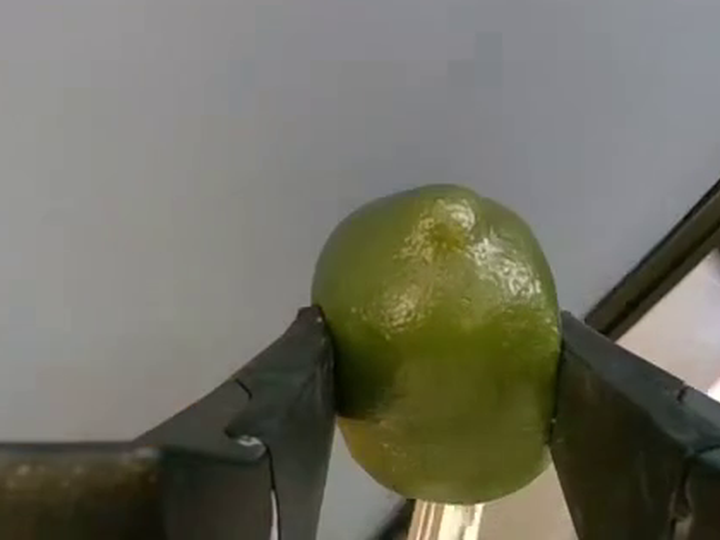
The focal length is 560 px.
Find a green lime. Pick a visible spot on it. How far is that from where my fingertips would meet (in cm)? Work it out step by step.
Where the fingertips would meet: pixel (421, 335), depth ≈ 11.0 cm
Green lime: pixel (431, 283), depth ≈ 8.6 cm
Forward = object depth − fingertip depth = 8.6 − 11.0 = -2.4 cm
Right of the fingertips ≈ -0.1 cm
Down from the fingertips ≈ -1.2 cm
Total distance = √(forward² + right² + down²) = √((-2.4)² + (-0.1)² + (-1.2)²) = 2.7 cm
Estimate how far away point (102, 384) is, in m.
0.168
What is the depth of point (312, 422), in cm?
8.1
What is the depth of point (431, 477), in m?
0.094
